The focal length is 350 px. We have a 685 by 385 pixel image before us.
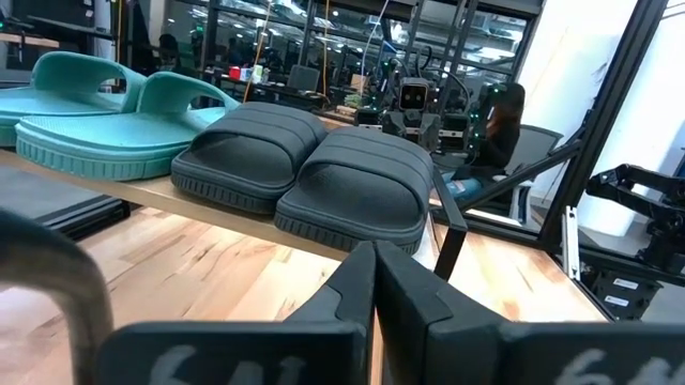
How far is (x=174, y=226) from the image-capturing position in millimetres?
499

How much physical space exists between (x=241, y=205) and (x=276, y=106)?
0.11 meters

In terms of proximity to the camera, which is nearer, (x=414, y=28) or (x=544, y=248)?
(x=544, y=248)

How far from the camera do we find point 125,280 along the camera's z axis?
0.37 metres

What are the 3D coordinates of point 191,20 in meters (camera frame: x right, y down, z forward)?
(-1.996, -2.272, 4.458)

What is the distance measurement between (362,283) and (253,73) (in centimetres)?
468.9

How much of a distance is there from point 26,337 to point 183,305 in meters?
0.12

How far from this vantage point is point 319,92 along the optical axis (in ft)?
14.71

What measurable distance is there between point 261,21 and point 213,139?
4.83 meters

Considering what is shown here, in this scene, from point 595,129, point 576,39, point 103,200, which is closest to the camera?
point 103,200

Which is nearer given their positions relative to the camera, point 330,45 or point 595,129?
point 595,129

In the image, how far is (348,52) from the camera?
4.42 metres

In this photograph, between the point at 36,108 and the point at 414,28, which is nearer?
the point at 36,108

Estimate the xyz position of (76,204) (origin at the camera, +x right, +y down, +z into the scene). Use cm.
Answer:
(-34.6, 1.2, 44.1)

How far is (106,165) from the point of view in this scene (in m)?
0.22

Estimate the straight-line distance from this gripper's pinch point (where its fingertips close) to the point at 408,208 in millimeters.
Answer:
117

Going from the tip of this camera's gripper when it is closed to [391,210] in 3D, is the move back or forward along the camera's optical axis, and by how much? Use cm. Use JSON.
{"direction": "forward", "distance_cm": 11.2}

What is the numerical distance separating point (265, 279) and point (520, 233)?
609mm

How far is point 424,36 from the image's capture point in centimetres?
454.3

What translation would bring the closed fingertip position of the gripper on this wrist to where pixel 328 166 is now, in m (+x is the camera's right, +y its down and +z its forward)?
(-0.021, -0.039, 0.125)

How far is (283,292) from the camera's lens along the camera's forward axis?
16.26 inches

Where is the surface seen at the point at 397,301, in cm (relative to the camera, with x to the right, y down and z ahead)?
(1.1, 2.3, 7.5)

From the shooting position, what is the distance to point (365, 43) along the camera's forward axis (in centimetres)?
444.6

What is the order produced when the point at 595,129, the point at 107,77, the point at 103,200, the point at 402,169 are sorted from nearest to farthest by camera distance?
the point at 402,169 → the point at 107,77 → the point at 103,200 → the point at 595,129

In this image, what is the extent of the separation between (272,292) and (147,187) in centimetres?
21.2

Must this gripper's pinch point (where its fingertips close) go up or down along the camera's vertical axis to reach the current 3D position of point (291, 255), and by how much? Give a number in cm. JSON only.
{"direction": "down", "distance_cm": 6.6}

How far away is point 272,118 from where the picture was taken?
0.902ft
